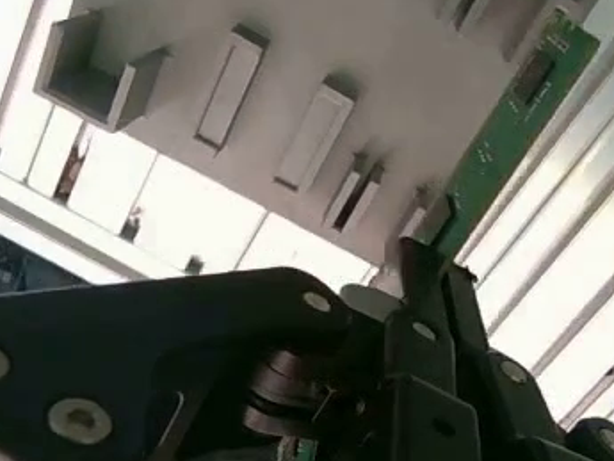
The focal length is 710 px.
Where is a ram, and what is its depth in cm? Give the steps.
Position in the image: (509, 118)
Endpoints: (438, 246), (578, 25)
Size in the image = sqrt((578 - 438)^2 + (246 - 25)^2) = 262 px
Physical size: about 5.7 cm
Distance from the camera = focal length * physical size / size in the image = 710 * 5.7 / 262 = 15.4 cm
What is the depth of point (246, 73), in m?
0.33
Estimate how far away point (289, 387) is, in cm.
11.3
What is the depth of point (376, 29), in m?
0.32
